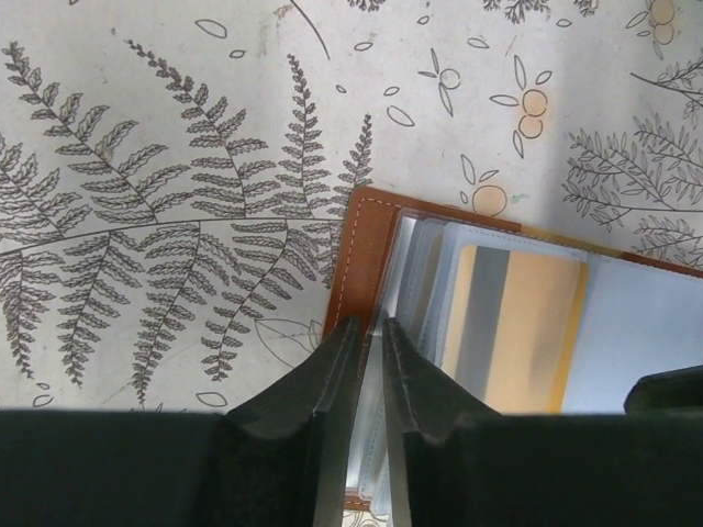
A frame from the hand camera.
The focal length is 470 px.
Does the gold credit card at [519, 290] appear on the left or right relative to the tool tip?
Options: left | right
right
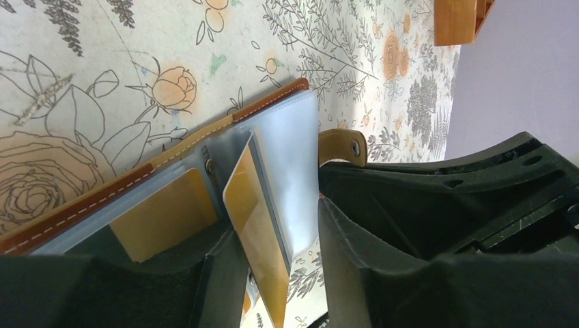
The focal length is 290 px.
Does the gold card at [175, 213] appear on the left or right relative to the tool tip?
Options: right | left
left
